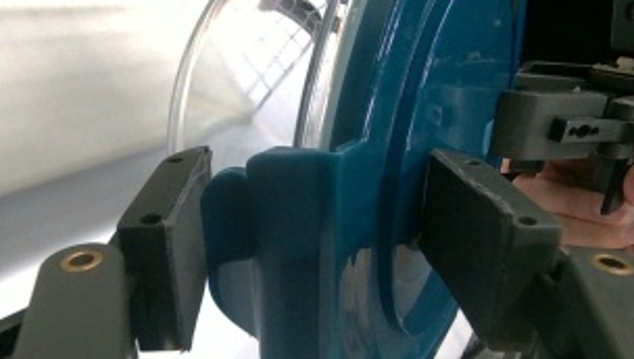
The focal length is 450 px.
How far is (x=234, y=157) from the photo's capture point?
12.3cm

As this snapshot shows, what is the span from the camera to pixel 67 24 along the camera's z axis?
33.5 centimetres

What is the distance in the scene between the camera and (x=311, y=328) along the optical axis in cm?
9.4

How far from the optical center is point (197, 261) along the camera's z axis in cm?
9.3

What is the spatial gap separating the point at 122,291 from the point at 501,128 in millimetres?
144

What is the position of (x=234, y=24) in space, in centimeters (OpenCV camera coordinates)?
(-2.5, -4.8, 13.9)

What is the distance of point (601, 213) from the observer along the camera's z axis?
8.81 inches

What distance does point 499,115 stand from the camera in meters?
0.17

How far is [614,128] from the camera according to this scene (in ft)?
0.56

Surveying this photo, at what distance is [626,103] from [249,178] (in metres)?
0.15

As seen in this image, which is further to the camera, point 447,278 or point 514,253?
point 447,278

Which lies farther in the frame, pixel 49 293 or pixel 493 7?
pixel 493 7

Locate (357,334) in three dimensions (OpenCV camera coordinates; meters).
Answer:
(0.009, 0.035, 0.101)

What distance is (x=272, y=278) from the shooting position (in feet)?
0.31

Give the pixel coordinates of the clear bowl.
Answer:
[255, 78]

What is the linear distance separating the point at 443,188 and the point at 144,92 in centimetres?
29.8

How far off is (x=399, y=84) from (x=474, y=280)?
0.04 meters

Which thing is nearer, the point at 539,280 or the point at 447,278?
the point at 539,280
